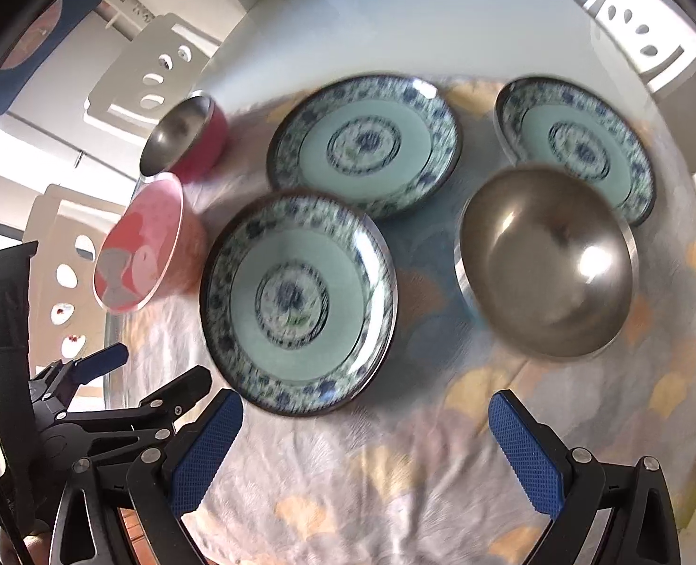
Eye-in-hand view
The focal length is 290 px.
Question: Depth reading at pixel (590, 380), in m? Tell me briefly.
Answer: 0.141m.

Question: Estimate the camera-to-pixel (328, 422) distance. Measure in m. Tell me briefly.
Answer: 0.190m from the camera.

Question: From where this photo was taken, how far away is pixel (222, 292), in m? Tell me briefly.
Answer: It's about 0.227m away.

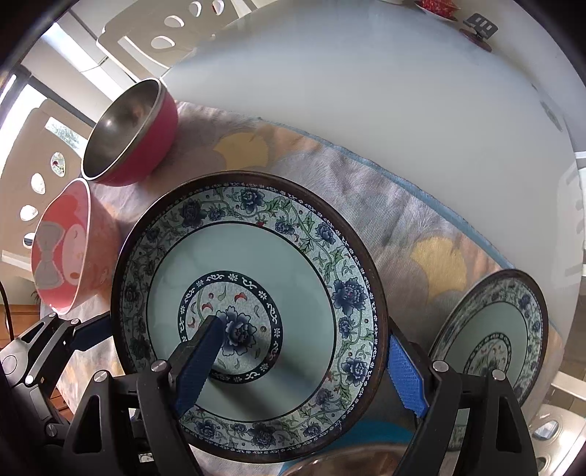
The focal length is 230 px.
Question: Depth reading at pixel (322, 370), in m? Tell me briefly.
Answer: 0.102m.

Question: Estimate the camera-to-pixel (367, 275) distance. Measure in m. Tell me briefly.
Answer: 0.095m from the camera.

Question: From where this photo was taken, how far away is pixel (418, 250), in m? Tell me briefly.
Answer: It's about 0.139m away.

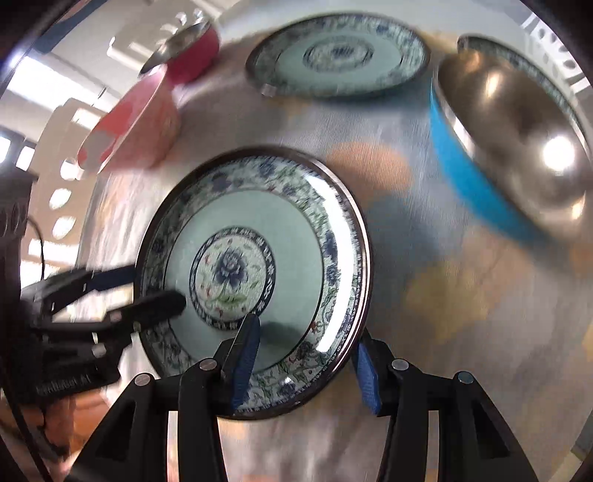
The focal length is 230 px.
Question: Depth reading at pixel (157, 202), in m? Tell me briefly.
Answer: 0.160m.

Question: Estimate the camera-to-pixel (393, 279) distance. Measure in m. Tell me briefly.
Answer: 0.103m from the camera.

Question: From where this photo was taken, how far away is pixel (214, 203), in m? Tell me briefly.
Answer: It's about 0.129m away.

